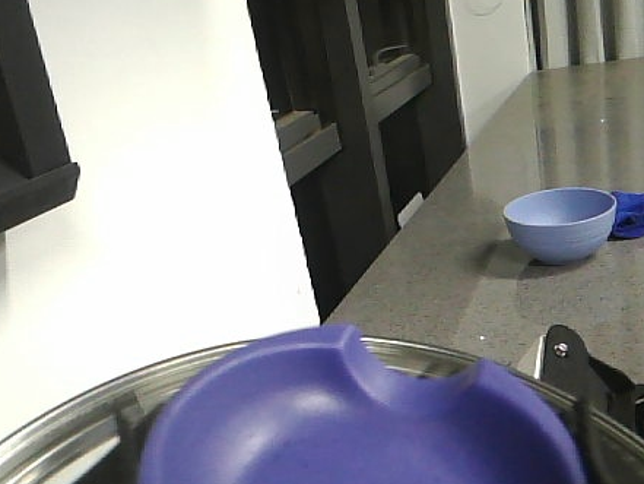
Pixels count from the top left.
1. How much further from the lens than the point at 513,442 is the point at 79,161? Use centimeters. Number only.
46.0
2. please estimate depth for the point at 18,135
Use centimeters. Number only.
42.3
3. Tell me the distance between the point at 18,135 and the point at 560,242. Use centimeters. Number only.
65.1
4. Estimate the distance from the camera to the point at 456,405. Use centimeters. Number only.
9.4
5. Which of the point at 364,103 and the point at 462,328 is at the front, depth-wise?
point at 462,328
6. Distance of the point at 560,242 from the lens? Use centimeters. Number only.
87.3
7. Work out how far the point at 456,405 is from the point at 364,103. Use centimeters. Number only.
155.9
